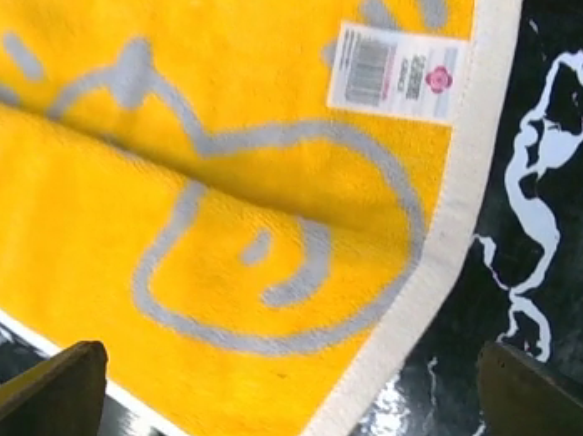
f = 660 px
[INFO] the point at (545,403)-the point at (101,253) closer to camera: The point at (545,403)
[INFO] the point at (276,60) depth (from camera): 25.2 centimeters
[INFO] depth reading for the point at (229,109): 25.6 centimeters
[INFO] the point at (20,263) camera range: 27.5 centimeters
